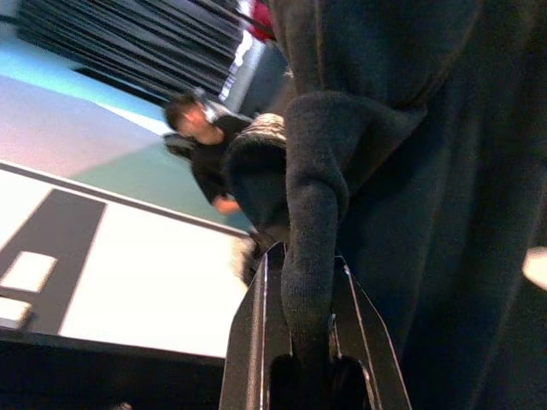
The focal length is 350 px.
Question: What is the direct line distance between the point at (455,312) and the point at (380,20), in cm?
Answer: 8.5

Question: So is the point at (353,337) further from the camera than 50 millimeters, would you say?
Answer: Yes

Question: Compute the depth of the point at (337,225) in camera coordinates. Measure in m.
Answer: 0.073

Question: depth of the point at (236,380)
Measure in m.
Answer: 0.062

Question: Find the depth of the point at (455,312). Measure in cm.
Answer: 10.5

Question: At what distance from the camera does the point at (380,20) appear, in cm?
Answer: 7.5

